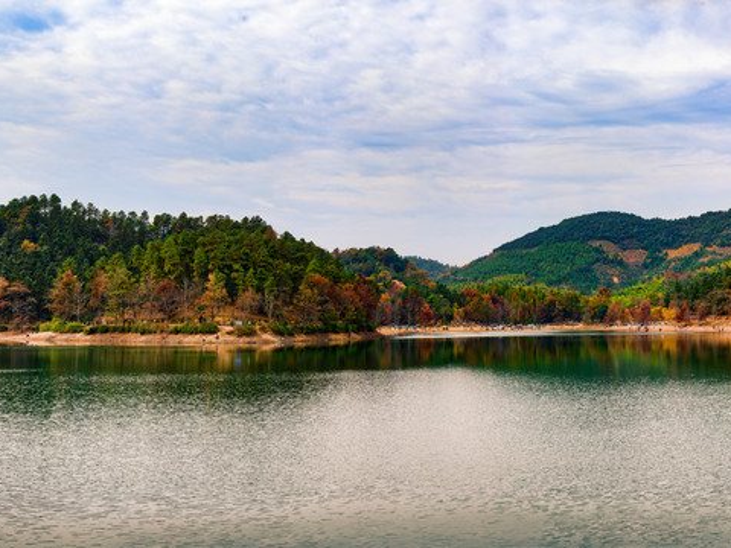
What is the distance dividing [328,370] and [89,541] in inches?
2087

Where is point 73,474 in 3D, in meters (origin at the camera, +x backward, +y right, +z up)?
(-28.08, -10.07, -7.02)

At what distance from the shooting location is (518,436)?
34036 millimetres

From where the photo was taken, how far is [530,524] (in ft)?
66.0

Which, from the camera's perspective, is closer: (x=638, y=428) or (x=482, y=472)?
(x=482, y=472)

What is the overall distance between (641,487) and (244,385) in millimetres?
38432

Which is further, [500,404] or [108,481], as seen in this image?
[500,404]

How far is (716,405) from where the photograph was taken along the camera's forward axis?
138 ft

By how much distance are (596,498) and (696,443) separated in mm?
10437

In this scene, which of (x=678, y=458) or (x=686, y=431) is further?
(x=686, y=431)

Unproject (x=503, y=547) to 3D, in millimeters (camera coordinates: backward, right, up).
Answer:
(-18154, 3372, -6652)

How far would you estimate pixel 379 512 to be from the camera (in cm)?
2185

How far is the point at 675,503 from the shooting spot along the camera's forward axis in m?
21.6

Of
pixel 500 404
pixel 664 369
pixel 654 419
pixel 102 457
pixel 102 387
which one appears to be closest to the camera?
pixel 102 457

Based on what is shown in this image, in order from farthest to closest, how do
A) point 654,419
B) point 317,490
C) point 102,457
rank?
point 654,419
point 102,457
point 317,490

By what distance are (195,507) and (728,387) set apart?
4227 cm

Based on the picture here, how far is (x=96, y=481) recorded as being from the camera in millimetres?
26844

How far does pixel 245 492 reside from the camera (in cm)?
2472

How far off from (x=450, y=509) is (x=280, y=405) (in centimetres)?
2526

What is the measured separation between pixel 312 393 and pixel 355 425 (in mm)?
14772

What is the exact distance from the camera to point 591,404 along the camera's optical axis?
4464 cm

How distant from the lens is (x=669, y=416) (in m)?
38.3

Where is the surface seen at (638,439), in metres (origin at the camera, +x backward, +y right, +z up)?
(-32.01, 11.99, -7.26)
